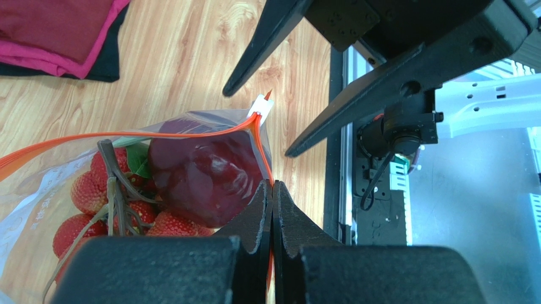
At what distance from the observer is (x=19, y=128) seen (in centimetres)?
32.8

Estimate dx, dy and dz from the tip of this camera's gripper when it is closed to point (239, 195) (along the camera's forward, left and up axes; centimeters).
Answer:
(1.1, 2.0, -0.5)

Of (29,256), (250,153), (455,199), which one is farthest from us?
(455,199)

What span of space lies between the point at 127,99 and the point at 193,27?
0.16 meters

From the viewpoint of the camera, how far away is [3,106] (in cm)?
32.8

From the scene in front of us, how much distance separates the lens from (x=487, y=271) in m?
0.50

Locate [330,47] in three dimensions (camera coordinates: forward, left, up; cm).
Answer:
(52.9, -10.8, 20.8)

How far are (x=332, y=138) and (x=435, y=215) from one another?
0.24 m

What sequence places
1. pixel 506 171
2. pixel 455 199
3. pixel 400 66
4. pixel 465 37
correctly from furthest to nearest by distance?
pixel 506 171 > pixel 455 199 > pixel 400 66 > pixel 465 37

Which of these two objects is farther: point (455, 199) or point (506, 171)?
point (506, 171)

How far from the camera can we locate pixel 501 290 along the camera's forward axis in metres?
0.50

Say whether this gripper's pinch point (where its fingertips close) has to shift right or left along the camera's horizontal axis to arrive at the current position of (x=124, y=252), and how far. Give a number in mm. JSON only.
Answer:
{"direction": "left", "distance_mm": 17}

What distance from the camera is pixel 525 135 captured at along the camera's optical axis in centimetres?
65.7

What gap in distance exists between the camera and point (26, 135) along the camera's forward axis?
1.077ft

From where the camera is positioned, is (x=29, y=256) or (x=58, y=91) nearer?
(x=29, y=256)

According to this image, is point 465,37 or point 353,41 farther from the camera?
point 353,41

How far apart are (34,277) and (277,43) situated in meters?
0.36

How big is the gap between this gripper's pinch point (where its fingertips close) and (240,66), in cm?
7.1

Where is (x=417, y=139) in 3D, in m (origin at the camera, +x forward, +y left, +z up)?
(0.369, -0.194, 0.021)

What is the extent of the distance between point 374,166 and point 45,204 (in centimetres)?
46.4

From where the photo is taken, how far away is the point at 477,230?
0.52 metres

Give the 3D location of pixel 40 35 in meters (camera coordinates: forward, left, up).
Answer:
(0.321, 0.277, 0.141)

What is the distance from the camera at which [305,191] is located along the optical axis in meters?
0.43

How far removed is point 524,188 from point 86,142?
0.84 m

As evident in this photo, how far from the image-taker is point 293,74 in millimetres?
483

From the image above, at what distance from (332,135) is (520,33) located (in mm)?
372

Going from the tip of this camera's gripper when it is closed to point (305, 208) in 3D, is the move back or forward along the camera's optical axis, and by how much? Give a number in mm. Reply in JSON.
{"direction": "forward", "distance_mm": 272}
